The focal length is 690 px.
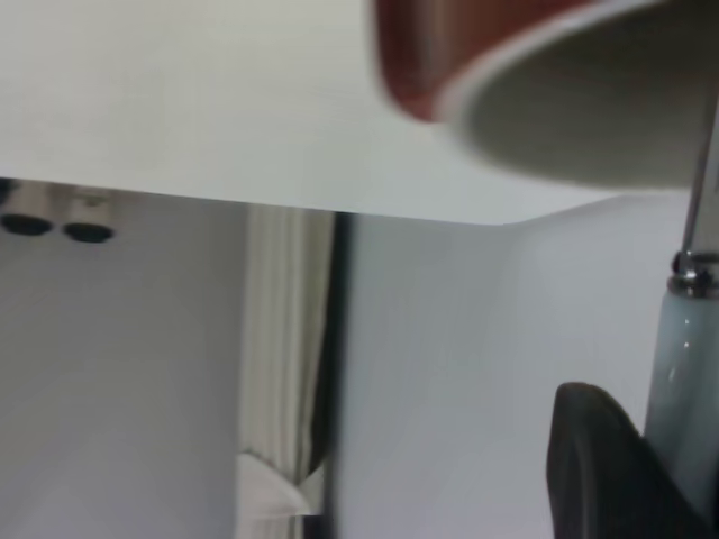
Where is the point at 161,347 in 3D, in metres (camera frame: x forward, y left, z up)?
(1.439, 0.428, -0.146)

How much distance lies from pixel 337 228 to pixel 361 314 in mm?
251

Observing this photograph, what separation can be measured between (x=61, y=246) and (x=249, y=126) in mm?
1146

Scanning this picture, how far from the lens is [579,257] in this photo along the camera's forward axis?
598 millimetres

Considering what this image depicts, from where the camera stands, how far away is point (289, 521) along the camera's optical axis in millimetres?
1225

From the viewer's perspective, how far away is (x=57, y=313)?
1.385 metres

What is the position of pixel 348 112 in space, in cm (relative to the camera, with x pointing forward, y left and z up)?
(36.3, 1.0, 8.7)

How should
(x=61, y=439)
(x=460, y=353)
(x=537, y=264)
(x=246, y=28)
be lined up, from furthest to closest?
(x=61, y=439), (x=460, y=353), (x=537, y=264), (x=246, y=28)

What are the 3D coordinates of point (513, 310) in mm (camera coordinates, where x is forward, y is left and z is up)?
(696, -149, -33)

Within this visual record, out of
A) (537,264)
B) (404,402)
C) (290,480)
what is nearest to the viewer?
(537,264)

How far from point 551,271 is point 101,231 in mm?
1016

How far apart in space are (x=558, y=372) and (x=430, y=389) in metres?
0.284

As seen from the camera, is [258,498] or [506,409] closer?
[506,409]

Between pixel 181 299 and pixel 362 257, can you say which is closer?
pixel 362 257

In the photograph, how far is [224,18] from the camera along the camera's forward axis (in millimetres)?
264

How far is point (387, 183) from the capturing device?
1.692 ft

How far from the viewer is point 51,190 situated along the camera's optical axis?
1321mm

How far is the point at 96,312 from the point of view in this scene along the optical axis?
1406 millimetres

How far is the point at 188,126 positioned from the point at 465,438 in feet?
1.683

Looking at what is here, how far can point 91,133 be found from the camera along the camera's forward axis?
1.358ft

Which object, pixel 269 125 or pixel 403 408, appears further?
pixel 403 408

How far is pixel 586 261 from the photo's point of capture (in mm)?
587

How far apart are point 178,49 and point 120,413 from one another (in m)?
1.249
